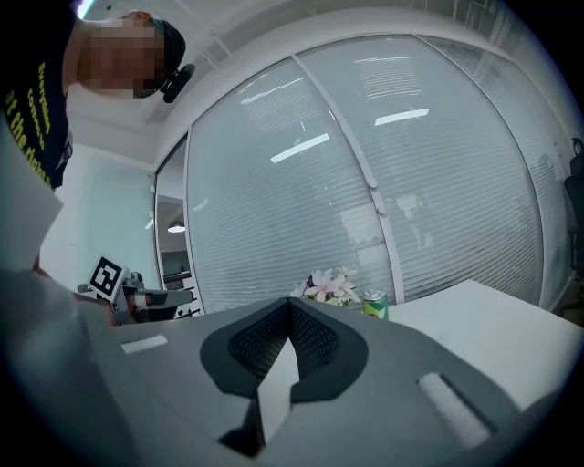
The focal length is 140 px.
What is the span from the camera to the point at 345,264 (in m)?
0.478

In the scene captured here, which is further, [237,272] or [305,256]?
[237,272]

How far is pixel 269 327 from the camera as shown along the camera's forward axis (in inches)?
3.30

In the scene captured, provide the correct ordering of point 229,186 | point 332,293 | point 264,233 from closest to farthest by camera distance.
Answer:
point 332,293
point 264,233
point 229,186

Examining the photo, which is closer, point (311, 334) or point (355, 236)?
point (311, 334)

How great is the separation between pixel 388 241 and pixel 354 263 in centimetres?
14.1

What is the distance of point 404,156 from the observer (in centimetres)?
38.4

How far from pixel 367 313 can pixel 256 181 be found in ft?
2.186

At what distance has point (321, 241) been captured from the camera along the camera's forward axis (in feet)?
1.688

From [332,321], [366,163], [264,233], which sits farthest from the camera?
[264,233]

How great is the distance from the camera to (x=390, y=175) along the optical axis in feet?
1.342

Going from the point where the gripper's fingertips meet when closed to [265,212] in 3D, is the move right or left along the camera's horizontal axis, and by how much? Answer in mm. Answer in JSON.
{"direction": "left", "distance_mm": 107}

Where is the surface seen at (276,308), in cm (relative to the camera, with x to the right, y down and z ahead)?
(-1.1, 5.8, 9.5)

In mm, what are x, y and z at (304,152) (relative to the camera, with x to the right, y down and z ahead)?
(55, -339, 541)

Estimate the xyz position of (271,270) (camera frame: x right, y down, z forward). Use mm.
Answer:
(-89, 174, 593)

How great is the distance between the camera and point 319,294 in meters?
0.303

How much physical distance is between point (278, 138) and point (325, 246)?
55.2cm

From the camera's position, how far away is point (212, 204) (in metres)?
0.749

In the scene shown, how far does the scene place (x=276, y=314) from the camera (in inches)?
3.67

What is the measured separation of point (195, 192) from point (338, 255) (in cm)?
97.7

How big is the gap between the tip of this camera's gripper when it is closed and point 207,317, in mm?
59

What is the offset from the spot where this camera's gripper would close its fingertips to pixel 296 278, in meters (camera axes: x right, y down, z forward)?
(0.026, 0.143, 0.444)

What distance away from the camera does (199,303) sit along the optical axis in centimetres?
78.5

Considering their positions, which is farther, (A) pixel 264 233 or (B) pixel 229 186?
(B) pixel 229 186

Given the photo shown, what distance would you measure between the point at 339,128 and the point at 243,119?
0.605 m

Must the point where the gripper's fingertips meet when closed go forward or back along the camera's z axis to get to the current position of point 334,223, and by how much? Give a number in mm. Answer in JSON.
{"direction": "forward", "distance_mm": 390}

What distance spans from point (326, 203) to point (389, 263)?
31.6 centimetres
